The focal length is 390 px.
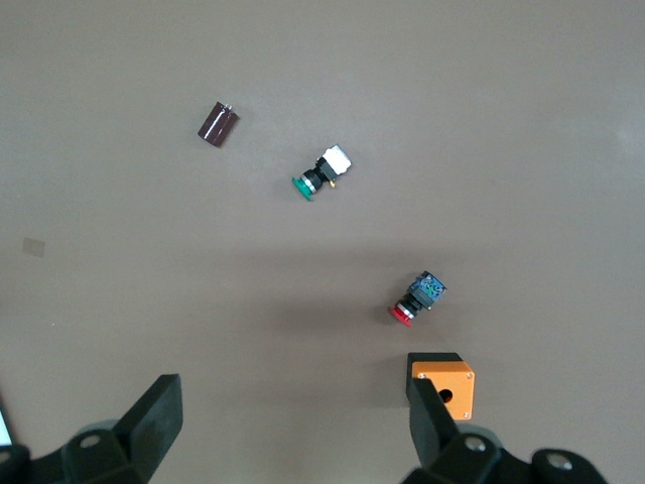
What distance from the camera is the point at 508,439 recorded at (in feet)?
1.994

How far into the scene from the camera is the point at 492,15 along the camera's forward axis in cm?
51.4

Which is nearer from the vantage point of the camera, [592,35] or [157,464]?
[157,464]

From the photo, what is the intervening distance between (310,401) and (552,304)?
1.284 ft

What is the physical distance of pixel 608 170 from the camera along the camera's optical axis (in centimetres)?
54.7

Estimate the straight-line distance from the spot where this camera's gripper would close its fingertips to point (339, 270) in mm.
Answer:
402

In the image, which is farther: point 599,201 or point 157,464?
point 599,201

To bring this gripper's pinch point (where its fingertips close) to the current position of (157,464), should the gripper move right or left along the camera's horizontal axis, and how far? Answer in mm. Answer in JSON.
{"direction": "left", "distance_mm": 44}

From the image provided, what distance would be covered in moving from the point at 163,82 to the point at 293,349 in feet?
1.364

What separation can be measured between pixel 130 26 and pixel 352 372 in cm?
57.1

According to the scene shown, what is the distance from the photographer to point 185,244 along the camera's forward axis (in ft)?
1.817

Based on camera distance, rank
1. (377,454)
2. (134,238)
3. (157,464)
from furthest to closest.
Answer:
(377,454), (134,238), (157,464)

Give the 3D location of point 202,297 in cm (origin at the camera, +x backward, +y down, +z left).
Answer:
(-56.7, 7.9, 17.9)

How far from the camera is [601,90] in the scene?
0.530 metres

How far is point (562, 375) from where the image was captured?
1.945 ft

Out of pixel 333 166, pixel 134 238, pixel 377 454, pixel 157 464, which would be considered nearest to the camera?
pixel 157 464

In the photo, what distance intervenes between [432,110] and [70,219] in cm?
52.9

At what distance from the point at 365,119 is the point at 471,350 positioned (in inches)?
14.68

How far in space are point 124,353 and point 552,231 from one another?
654mm

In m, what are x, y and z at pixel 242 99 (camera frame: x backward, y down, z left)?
(-0.525, -0.195, 0.112)

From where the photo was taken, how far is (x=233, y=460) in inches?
23.89

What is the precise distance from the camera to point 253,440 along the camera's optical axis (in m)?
0.602

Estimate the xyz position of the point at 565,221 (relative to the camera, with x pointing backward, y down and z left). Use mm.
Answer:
(-557, -32, -347)

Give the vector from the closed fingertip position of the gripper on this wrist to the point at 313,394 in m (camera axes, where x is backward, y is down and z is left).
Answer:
(-0.429, 0.170, 0.006)

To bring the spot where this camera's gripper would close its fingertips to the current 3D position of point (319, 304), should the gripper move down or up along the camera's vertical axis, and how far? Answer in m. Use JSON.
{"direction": "down", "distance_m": 0.028}

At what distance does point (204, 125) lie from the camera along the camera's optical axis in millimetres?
507
